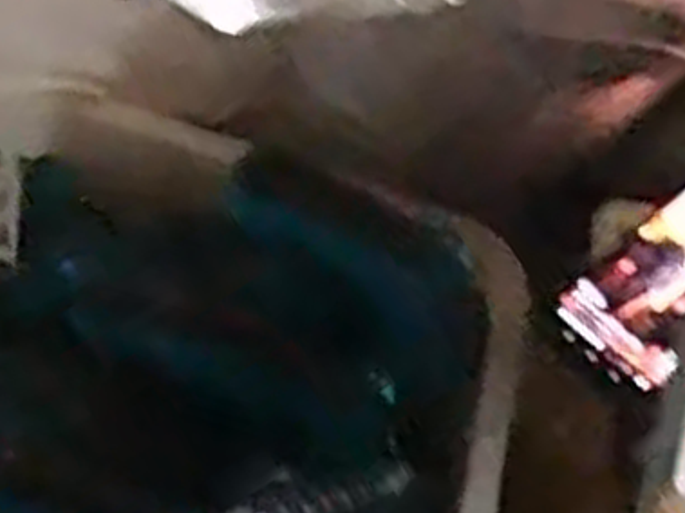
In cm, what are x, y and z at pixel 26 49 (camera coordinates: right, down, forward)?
(-18.7, -12.2, 77.4)

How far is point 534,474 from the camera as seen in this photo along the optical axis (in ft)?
2.54

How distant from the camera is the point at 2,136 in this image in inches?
32.11

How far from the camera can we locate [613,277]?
804 mm

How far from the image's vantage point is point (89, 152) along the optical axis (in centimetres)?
77.7

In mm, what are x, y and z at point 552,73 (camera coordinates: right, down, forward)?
(106, -94, 699)

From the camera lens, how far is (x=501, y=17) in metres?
0.65

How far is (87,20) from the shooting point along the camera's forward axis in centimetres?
77.7

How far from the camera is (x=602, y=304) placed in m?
0.80

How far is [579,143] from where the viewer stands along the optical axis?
760 millimetres

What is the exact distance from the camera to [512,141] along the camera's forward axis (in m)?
0.74
